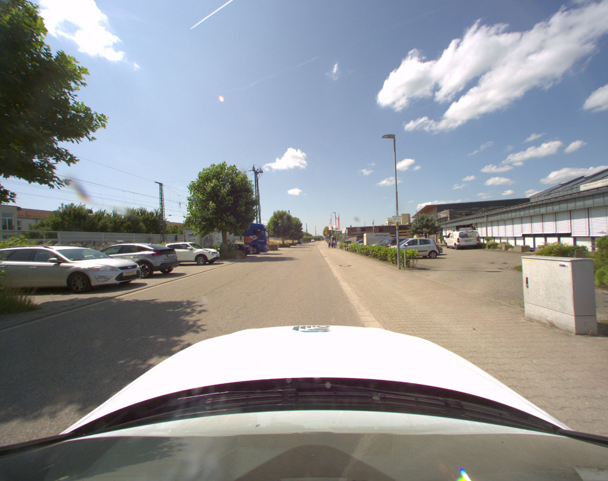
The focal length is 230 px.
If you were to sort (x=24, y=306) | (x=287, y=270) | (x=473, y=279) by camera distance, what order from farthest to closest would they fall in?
(x=287, y=270)
(x=473, y=279)
(x=24, y=306)

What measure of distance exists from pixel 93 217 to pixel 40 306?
3849cm

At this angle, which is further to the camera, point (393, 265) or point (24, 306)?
point (393, 265)

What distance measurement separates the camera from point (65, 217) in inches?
1250

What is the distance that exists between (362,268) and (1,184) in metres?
12.1

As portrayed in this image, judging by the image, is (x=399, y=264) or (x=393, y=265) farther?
(x=393, y=265)

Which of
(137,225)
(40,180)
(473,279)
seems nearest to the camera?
(40,180)

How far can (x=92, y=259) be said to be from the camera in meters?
7.79

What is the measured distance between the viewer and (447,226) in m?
35.4

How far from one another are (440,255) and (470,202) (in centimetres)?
4592

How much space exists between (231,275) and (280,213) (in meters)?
45.3

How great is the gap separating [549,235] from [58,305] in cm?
2369

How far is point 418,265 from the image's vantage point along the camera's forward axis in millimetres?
12490

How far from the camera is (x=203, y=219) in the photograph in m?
19.5

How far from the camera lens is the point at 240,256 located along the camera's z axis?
20995 millimetres

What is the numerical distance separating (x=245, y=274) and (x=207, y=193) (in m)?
12.3

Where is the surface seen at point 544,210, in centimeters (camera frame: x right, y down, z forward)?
(1492, -178, 1439)

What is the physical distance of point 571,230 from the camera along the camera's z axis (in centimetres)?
1286

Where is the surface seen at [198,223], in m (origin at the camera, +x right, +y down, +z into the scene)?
(-9.25, -1.32, 19.21)

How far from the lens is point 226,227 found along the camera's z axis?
1961 cm

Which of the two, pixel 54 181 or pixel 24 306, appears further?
pixel 54 181

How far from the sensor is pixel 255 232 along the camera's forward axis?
90.4 ft

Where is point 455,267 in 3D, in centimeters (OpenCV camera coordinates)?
(719, 137, 1114)
